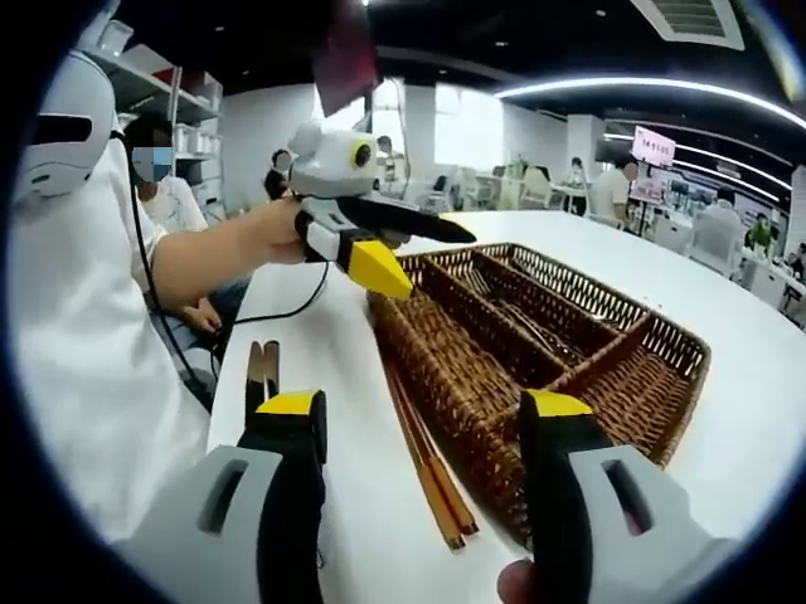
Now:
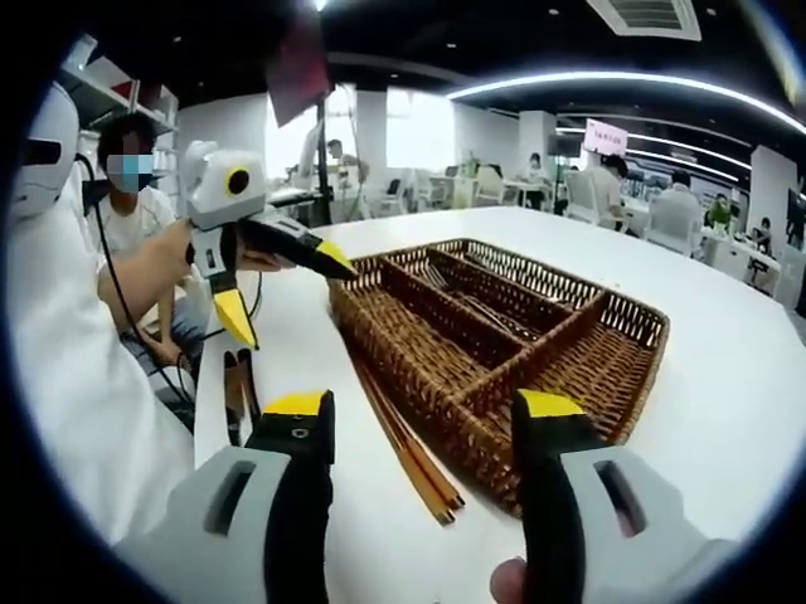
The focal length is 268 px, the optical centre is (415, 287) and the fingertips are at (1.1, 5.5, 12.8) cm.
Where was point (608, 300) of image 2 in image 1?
[653, 323]
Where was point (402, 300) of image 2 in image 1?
[442, 304]
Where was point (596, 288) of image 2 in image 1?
[641, 309]
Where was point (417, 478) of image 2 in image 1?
[434, 499]
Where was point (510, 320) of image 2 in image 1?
[552, 335]
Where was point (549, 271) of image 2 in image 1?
[596, 286]
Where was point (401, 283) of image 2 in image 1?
[442, 286]
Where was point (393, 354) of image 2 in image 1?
[426, 362]
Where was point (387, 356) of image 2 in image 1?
[419, 364]
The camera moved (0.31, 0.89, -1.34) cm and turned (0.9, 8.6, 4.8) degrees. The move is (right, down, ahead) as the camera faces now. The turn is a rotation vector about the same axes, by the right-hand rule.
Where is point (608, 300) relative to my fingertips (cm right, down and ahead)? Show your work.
Same point in image 1: (653, 323)
Lens distortion: too large to triangulate
Depth: about 25.6 cm
Right of the camera: about 23.0 cm
Down from the camera: about 1.5 cm
Offset = (right, down, depth) - fingertips = (23.0, 1.5, 25.6) - (1.1, 5.5, 12.8) = (21.9, -4.0, 12.8) cm
Between the fingers? no
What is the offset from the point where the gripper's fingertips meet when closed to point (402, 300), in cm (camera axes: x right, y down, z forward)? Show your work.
Same point in image 1: (442, 304)
Lens distortion: small
With the camera's turn undone = (442, 304) rotated by (-0.9, -8.6, -4.8) degrees = (403, 308)
Parallax in y = 308 - 300 = 8 px, too small to triangulate
Depth: about 32.9 cm
Right of the camera = (x - centre x) * depth / focal length = (402 - 415) * 32.9 / 268 = -1.6 cm
Down from the camera = (y - centre y) * depth / focal length = (300 - 287) * 32.9 / 268 = 1.6 cm
Offset = (right, down, depth) - fingertips = (-1.6, 1.6, 32.9) - (1.1, 5.5, 12.8) = (-2.7, -3.9, 20.1) cm
Between the fingers? no
